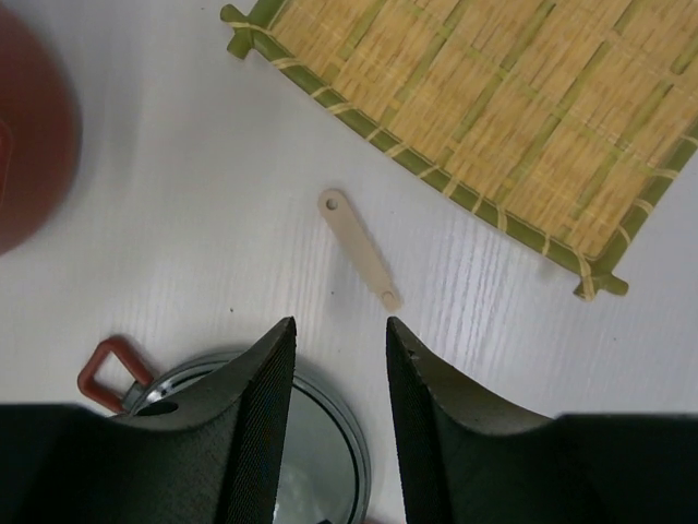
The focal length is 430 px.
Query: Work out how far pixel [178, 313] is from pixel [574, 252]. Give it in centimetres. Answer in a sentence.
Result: Taking depth into account, pixel [178, 313] and pixel [574, 252] are 21 cm apart.
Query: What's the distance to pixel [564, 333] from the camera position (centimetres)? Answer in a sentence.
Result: Along the camera's viewing axis, pixel [564, 333] is 23 cm out.
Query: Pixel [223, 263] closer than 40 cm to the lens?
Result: Yes.
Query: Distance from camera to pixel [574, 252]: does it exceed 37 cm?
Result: No.
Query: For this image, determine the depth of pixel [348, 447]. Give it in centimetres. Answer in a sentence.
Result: In this image, the depth of pixel [348, 447] is roughly 23 cm.
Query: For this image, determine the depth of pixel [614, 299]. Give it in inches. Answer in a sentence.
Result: The distance between the lens and pixel [614, 299] is 9 in.
